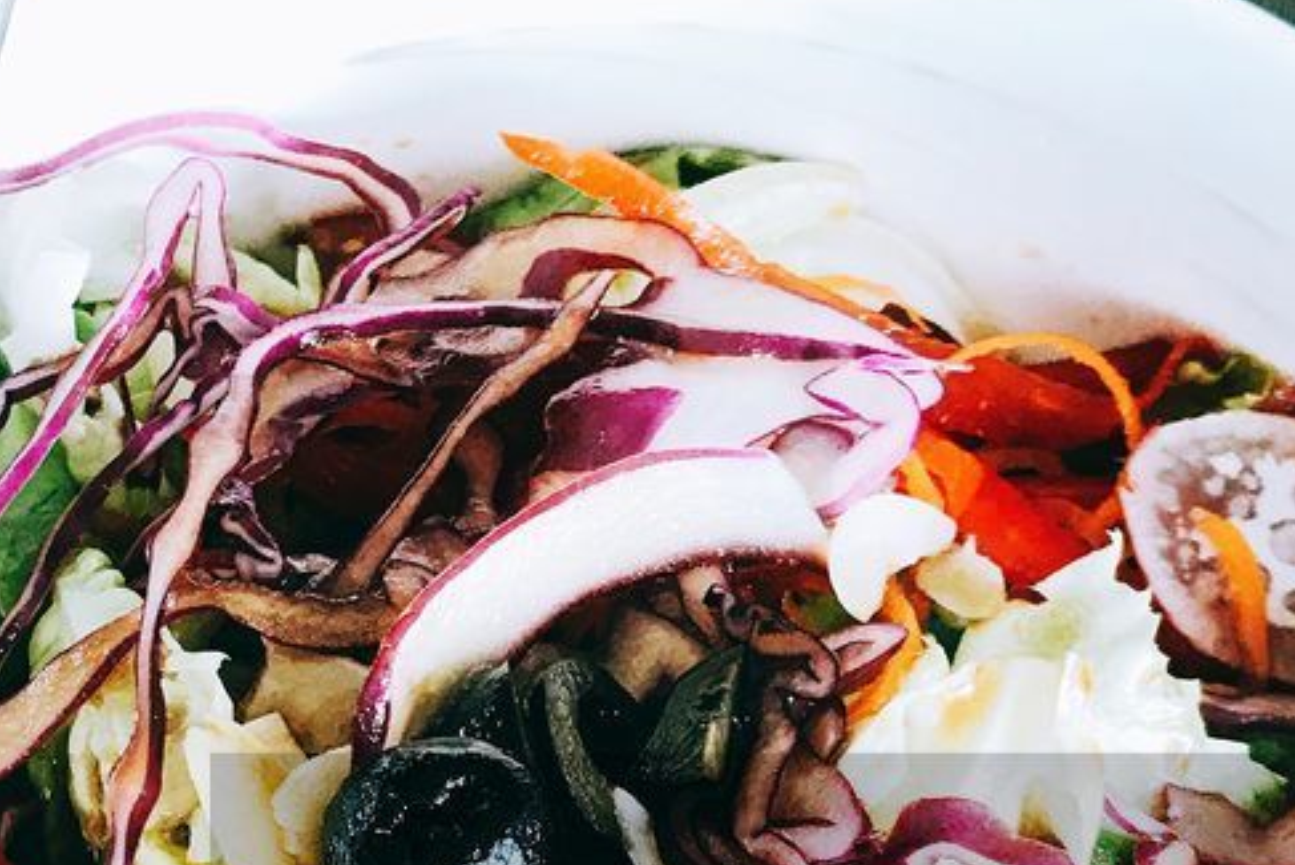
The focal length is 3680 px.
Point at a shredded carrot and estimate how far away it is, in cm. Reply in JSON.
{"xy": [674, 216], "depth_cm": 32.6}
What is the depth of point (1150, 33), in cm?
31.0
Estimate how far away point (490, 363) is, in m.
0.326
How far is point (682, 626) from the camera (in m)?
0.319
